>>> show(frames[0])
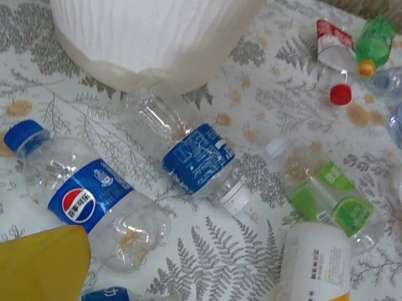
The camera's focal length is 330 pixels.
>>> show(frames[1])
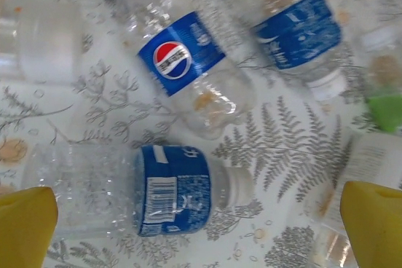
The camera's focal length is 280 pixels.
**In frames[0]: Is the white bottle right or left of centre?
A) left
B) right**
B

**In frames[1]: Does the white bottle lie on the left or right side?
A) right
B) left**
B

